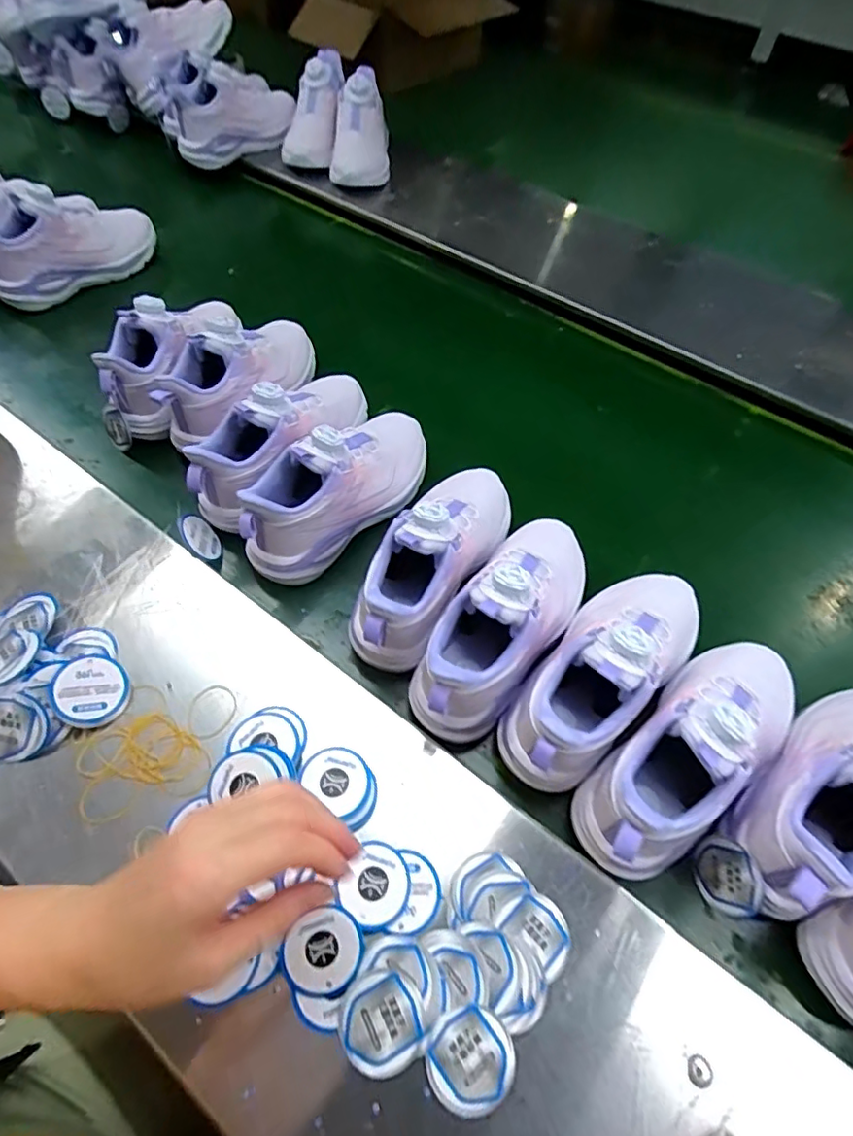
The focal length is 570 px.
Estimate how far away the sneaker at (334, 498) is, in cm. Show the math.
Opposite edges: (246, 557), (415, 419)
Real span parallel to the image plane ≈ 20.2 cm
Span in pixels = √((415 - 246)² + (557 - 419)²) = 218 px
Distance = focal length · real span / span in pixels = 570 · 20.2 / 218 = 52.8 cm
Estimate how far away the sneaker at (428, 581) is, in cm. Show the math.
Opposite edges: (492, 471), (359, 659)
Real span parallel to the image plane ≈ 19.7 cm
Span in pixels = √((492 - 359)² + (659 - 471)²) = 230 px
Distance = focal length · real span / span in pixels = 570 · 19.7 / 230 = 48.8 cm
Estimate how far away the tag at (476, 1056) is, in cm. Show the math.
Opposite edges: (468, 1006), (468, 1120)
Real span parallel to the image plane ≈ 6.5 cm
Span in pixels = 1120 - 1006 = 114 px
Distance = focal length · real span / span in pixels = 570 · 6.5 / 114 = 32.5 cm
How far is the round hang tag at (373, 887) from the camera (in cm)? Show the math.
Opposite edges: (397, 849), (351, 915)
Real span parallel to the image plane ≈ 5.2 cm
Span in pixels = √((397 - 351)² + (915 - 849)²) = 80 px
Distance = focal length · real span / span in pixels = 570 · 5.2 / 80 = 37.0 cm
